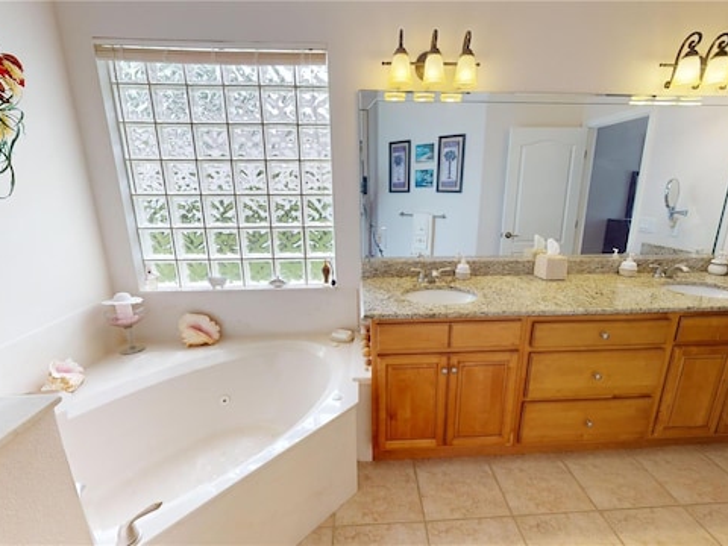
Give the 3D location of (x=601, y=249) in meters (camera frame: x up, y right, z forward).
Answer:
(0.14, 1.42, 2.06)

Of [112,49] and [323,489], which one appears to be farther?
[112,49]

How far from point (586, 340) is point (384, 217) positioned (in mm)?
1171

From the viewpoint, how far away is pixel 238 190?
6.65ft

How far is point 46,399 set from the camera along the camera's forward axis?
26.5 inches

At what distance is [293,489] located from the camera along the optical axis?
4.41 feet

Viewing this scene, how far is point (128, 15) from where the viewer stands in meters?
1.72

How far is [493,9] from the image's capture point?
1.72 m

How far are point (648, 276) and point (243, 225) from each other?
237 centimetres

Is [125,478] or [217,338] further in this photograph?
[217,338]

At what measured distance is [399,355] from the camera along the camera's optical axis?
1.57m

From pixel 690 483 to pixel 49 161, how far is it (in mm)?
3296

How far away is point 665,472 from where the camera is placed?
165cm

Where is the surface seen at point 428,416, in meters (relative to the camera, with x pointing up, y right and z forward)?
(-0.67, 0.31, 1.65)

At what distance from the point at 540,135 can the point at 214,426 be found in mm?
2346

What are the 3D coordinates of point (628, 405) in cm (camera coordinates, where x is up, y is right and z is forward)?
(-64, 128, 165)

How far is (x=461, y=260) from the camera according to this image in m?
2.02

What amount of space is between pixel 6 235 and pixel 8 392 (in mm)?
630

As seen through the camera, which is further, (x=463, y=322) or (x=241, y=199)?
(x=241, y=199)

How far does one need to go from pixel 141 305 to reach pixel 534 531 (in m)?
2.19

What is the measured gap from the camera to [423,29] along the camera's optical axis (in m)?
1.74
